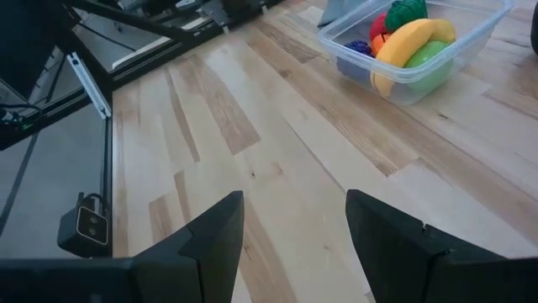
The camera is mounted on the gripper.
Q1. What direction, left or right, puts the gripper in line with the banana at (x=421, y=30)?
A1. right

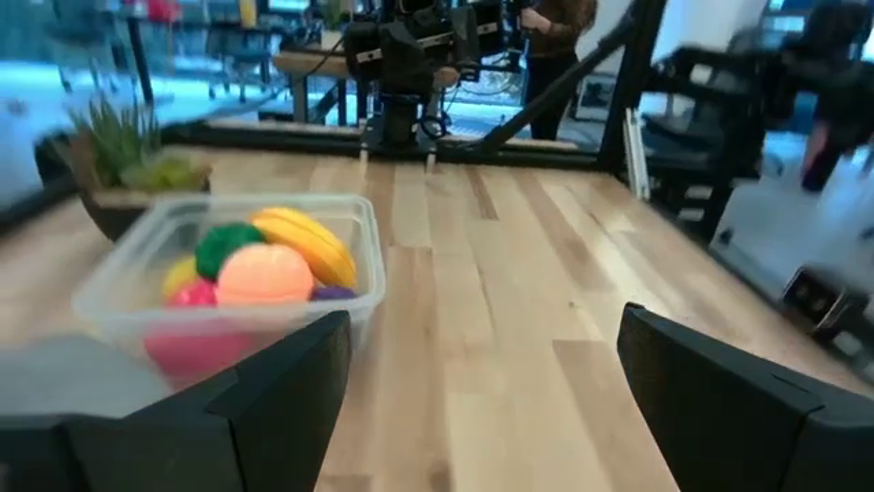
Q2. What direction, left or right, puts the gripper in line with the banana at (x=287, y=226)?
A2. left

